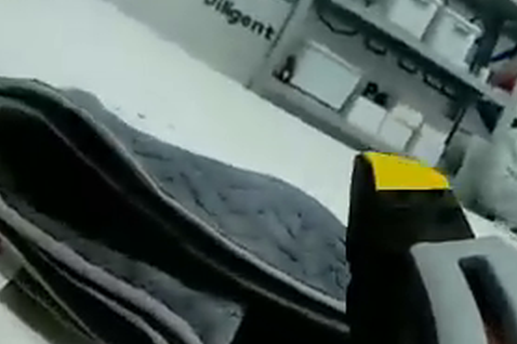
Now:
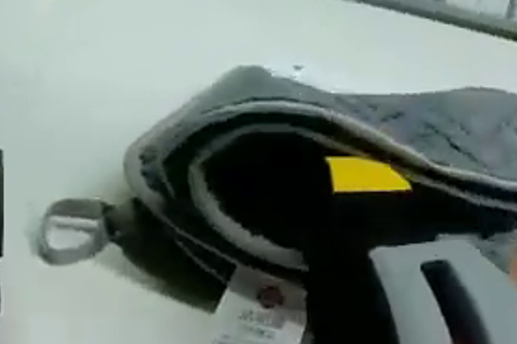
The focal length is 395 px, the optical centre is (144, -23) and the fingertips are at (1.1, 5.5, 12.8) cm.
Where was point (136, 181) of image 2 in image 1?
out of view
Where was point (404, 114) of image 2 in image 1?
[164, 159]
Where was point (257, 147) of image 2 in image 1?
[11, 125]
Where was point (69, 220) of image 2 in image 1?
out of view
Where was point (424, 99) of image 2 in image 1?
[200, 160]
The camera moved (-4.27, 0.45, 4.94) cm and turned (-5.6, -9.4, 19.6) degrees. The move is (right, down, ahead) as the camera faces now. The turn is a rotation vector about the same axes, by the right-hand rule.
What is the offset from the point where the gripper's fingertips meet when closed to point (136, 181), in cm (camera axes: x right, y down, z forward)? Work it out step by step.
In image 1: out of view, so can't triangulate
Estimated depth ≈ 13.7 cm
Right of the camera ≈ -0.3 cm
Down from the camera ≈ 7.8 cm
Offset = (right, down, depth) - fingertips = (-0.3, 7.8, 13.7) - (1.1, 5.5, 12.8) = (-1.4, 2.3, 0.9) cm
Would the fingertips close on that exact spot? no
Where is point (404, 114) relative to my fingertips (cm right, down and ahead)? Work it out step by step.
In image 1: (164, 159)
Lens distortion: too large to triangulate
Estimated depth ≈ 14.0 cm
Right of the camera ≈ 11.5 cm
Down from the camera ≈ 6.1 cm
Offset = (right, down, depth) - fingertips = (11.5, 6.1, 14.0) - (1.1, 5.5, 12.8) = (10.4, 0.6, 1.2) cm
Would the fingertips close on that exact spot? no
